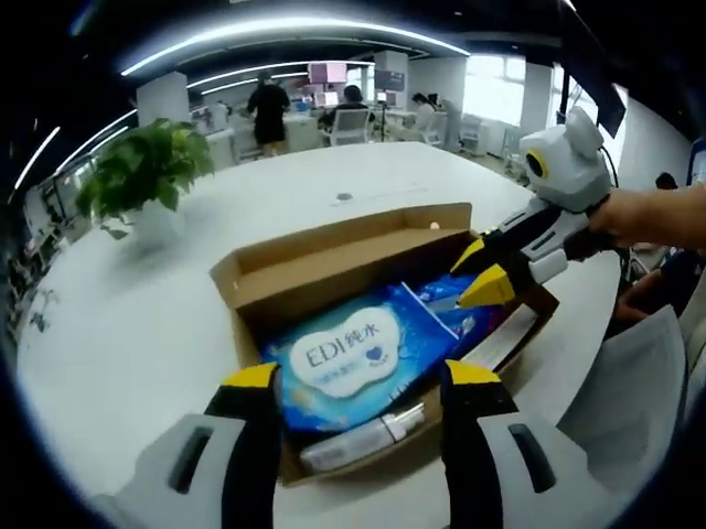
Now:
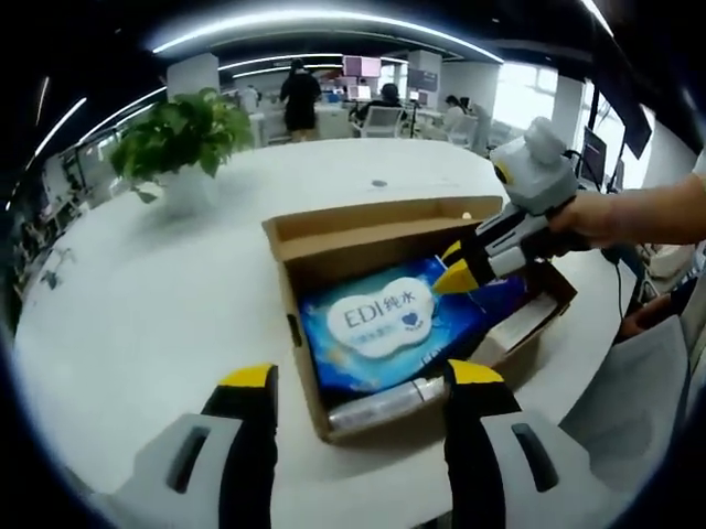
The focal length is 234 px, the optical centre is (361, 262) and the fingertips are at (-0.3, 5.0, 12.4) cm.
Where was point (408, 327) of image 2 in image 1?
[372, 362]
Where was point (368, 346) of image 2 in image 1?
[333, 386]
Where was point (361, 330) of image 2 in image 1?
[323, 369]
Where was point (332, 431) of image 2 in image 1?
[301, 474]
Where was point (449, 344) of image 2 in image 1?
[418, 376]
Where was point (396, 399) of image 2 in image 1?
[365, 436]
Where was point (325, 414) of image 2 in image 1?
[295, 456]
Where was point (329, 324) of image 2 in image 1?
[292, 364]
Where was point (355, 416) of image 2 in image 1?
[325, 455]
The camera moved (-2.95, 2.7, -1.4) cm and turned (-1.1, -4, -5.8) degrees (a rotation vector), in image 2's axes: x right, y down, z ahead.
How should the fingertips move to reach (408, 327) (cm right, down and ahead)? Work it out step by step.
In image 1: (372, 362)
Lens distortion: too large to triangulate
Estimated depth: about 21.5 cm
Right of the camera: about 4.5 cm
Down from the camera: about 6.2 cm
Offset = (right, down, depth) - fingertips = (4.5, 6.2, 21.5) - (-0.3, 5.0, 12.4) = (4.8, 1.2, 9.1) cm
Between the fingers? no
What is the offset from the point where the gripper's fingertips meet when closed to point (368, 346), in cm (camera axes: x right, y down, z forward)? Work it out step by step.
In image 1: (333, 386)
Lens distortion: too large to triangulate
Estimated depth: about 20.3 cm
Right of the camera: about 0.7 cm
Down from the camera: about 7.7 cm
Offset = (right, down, depth) - fingertips = (0.7, 7.7, 20.3) - (-0.3, 5.0, 12.4) = (1.0, 2.7, 7.9) cm
Between the fingers? no
